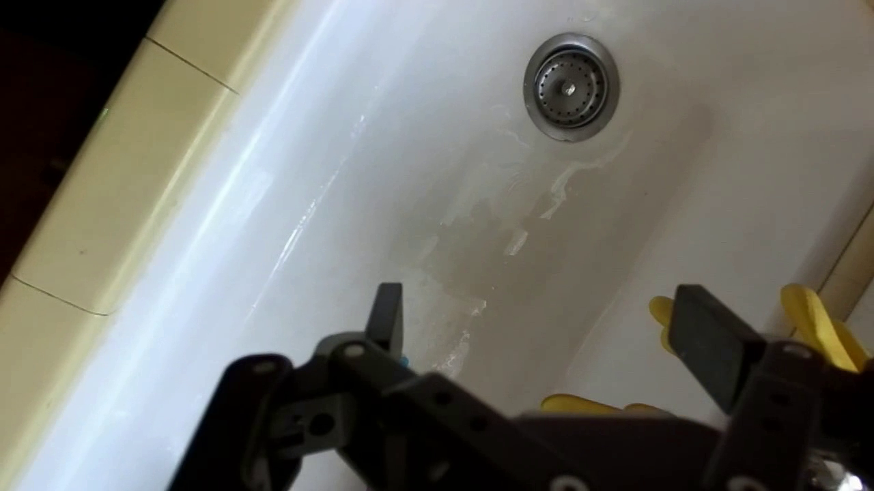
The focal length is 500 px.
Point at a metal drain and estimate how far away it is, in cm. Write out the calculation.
Location: (571, 76)
Opposite edges: (571, 33), (571, 141)
Apparent size = 141 − 33 = 108 px
True size ≈ 11.2 cm
Distance = focal length × true size / apparent size = 500 × 11.2 / 108 = 51.9 cm
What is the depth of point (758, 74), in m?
0.542
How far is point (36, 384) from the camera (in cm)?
29.2
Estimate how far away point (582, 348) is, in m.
0.587
